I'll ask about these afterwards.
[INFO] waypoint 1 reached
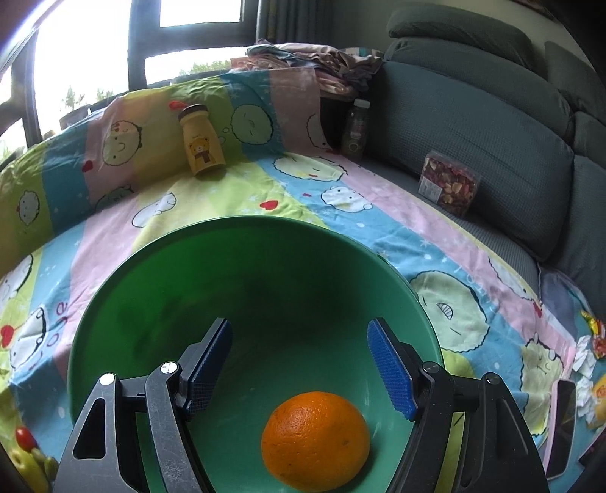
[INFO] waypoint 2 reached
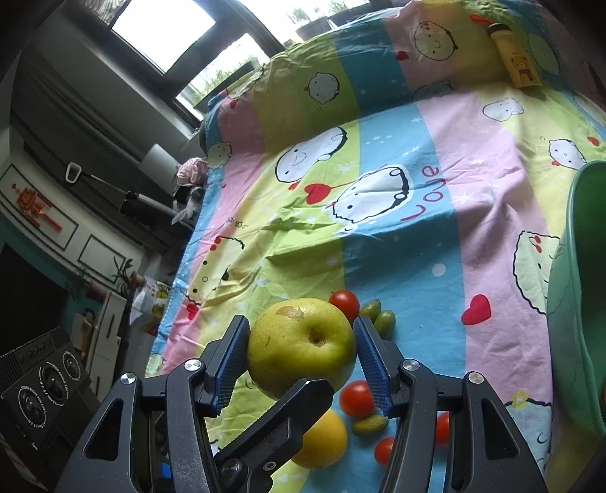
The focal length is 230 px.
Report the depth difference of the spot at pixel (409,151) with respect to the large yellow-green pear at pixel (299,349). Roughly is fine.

17cm

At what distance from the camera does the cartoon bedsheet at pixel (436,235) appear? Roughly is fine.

18cm

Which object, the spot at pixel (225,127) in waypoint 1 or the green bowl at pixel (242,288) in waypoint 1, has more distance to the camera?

the spot at pixel (225,127) in waypoint 1

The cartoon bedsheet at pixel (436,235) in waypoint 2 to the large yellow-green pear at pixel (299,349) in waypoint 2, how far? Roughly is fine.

16cm

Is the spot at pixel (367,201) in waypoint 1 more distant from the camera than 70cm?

no

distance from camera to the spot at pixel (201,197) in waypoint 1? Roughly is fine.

32cm

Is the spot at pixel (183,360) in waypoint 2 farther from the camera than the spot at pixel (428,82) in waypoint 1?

no

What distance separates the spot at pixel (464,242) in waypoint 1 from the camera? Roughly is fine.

31cm

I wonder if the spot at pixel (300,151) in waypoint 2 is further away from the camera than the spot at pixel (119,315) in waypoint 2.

no

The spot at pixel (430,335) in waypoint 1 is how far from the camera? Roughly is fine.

11cm

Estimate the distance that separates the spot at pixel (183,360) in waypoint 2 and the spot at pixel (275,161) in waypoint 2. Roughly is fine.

42cm

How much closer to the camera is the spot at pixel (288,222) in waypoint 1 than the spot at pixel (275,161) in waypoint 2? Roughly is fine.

30cm

